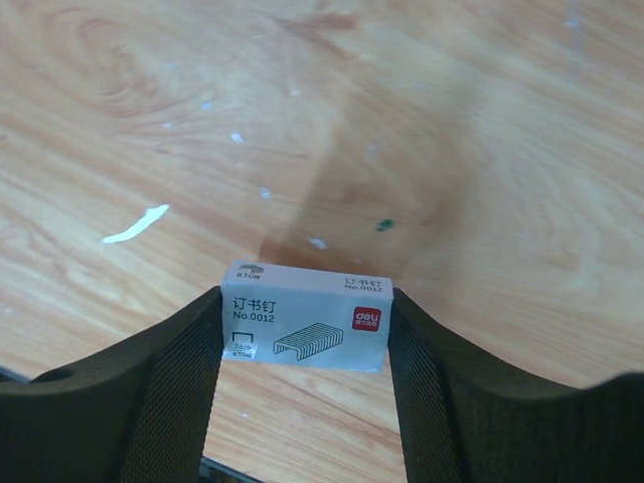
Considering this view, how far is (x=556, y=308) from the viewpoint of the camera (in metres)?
0.16

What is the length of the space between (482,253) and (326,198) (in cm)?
5.8

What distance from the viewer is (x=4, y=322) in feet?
0.66

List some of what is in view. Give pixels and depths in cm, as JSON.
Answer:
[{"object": "small pale grey staple box", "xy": [309, 326], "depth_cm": 13.7}, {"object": "white scrap", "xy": [137, 226], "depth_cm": 16.8}]

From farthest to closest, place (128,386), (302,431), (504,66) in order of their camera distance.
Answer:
(302,431), (504,66), (128,386)

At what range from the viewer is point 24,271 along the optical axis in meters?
0.19

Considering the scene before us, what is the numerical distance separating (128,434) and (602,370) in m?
0.17

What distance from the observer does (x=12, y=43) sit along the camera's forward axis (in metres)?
0.14

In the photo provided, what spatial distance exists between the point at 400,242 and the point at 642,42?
0.09 metres

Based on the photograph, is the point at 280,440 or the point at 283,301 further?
the point at 280,440

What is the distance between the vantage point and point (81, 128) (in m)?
0.15

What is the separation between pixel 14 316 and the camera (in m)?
0.20

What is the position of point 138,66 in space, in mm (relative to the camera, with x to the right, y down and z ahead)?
(-61, -58, 142)

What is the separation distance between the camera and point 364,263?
0.16 m

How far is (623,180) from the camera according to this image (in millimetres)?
134

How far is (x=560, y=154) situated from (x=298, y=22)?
9.0 cm

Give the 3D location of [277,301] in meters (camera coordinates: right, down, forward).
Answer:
(-0.014, 0.019, 0.135)

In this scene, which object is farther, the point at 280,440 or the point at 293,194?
the point at 280,440
